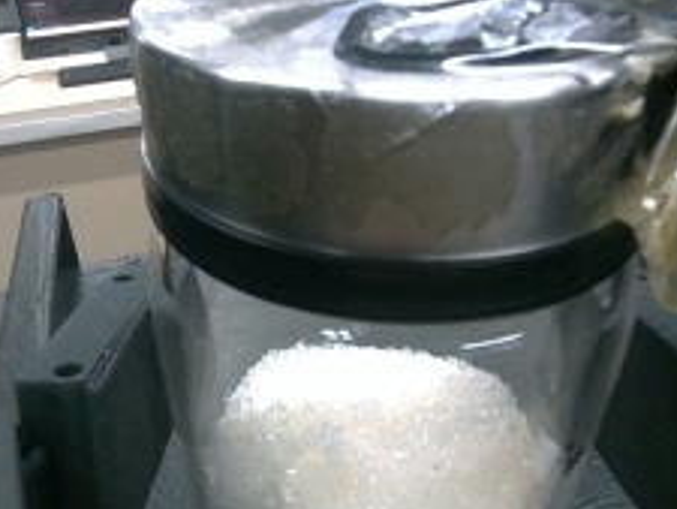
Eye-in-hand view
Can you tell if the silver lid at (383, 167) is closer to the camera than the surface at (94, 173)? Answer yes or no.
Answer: yes
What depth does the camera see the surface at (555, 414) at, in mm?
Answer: roughly 72 mm
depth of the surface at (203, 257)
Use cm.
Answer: roughly 6.3 cm
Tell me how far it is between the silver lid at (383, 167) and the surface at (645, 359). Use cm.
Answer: roughly 5.2 cm
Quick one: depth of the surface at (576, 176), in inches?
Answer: roughly 2.2 in
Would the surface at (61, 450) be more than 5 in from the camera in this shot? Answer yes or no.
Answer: no
